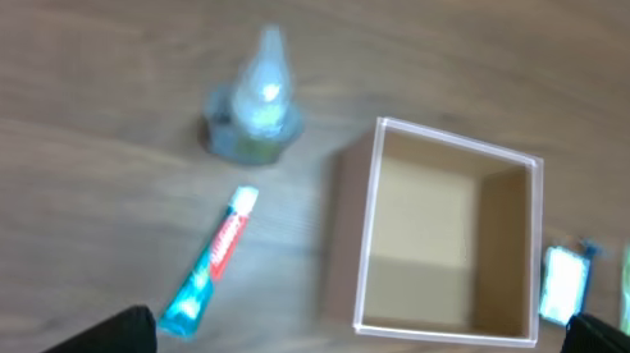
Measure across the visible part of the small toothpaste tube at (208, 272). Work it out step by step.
Physical size ≈ 15.3 cm
Edge pixels: (172, 334), (256, 190)
Apparent size = √((256 − 172)² + (334 − 190)²) = 167 px
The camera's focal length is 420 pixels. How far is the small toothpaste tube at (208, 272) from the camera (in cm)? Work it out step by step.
Depth = focal length × physical size ÷ apparent size = 420 × 15.3 ÷ 167 = 38.5 cm
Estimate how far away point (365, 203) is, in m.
0.367
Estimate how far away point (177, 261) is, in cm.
38.8
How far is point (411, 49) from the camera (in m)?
0.531
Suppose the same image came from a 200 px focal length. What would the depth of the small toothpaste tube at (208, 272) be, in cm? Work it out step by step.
Depth = focal length × physical size ÷ apparent size = 200 × 15.3 ÷ 167 = 18.3 cm
